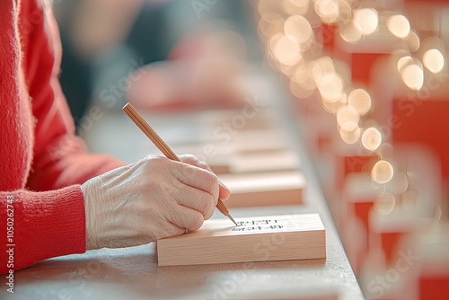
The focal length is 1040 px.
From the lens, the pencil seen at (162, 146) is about 38.2 inches away.
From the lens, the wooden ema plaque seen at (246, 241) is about 37.2 inches away.
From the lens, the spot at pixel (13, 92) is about 39.4 inches away.
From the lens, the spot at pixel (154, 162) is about 37.3 inches away.
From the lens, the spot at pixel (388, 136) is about 54.8 inches away.
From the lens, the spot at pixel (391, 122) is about 54.2 inches away.
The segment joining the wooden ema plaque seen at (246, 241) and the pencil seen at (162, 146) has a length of 4.7 inches.
